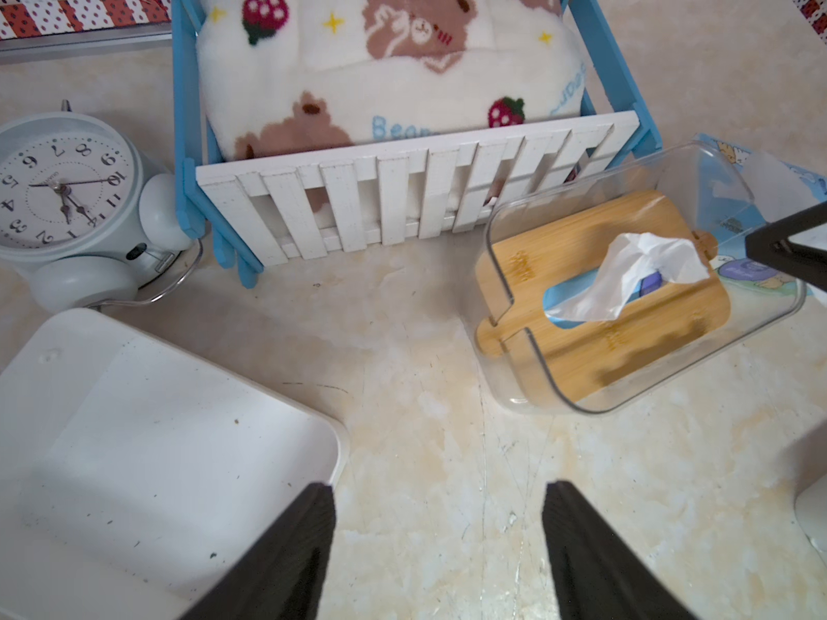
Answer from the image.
Of two statements, 'the alarm clock is left of the centre' and 'the alarm clock is right of the centre', which is true, the first or the second?
The first.
Does moving the alarm clock to the image centre require decreasing its x-coordinate?
No.
